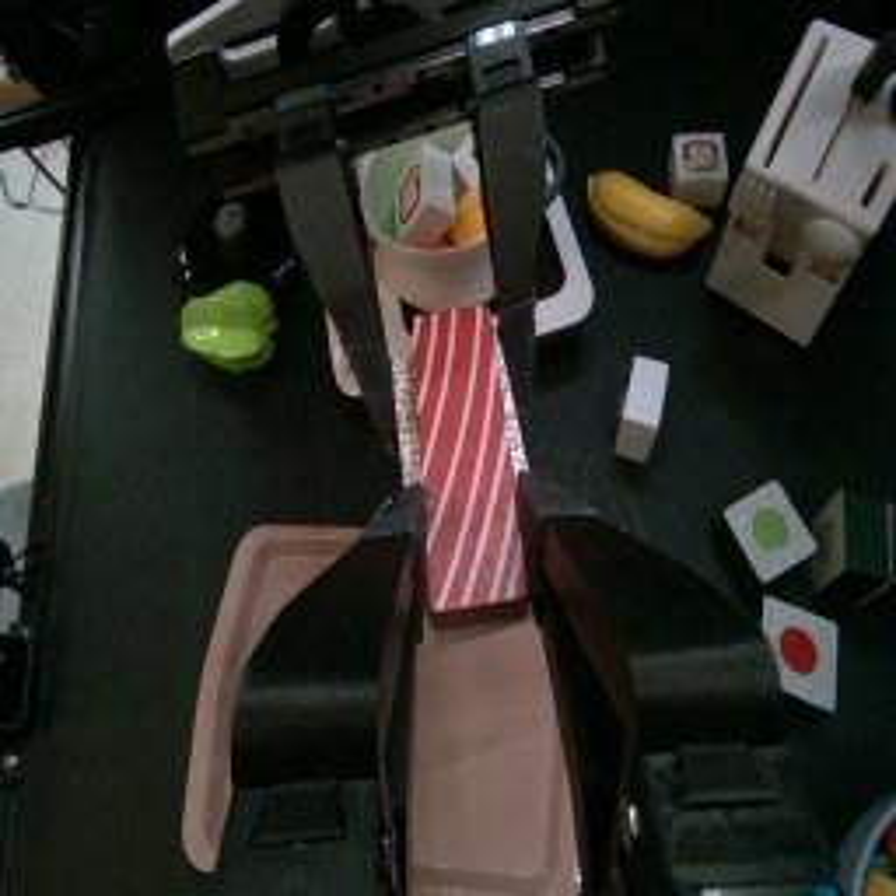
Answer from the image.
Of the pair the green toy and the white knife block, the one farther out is the green toy.
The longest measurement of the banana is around 0.094 m.
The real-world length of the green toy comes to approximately 0.075 m.
